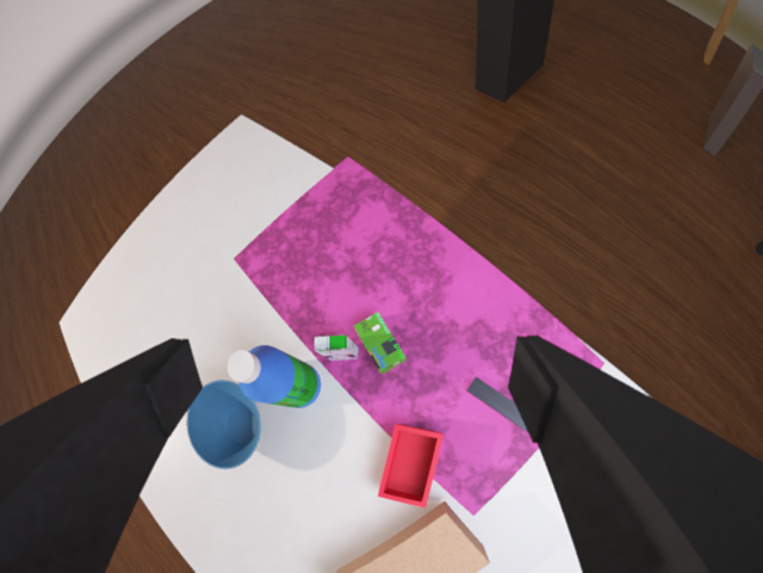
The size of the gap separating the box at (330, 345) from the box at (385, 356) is 10 mm.
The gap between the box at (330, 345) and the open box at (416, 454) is 98 mm.
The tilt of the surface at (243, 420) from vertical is 90°.
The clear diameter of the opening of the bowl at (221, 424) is 108 mm.
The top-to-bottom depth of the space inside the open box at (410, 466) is 34 mm.
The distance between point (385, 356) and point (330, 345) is 70 mm.
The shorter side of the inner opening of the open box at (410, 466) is 45 mm.
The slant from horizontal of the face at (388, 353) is 0°.
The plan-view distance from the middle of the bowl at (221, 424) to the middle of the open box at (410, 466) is 232 mm.
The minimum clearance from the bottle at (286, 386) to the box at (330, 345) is 24 mm.
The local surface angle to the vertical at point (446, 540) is 90°.
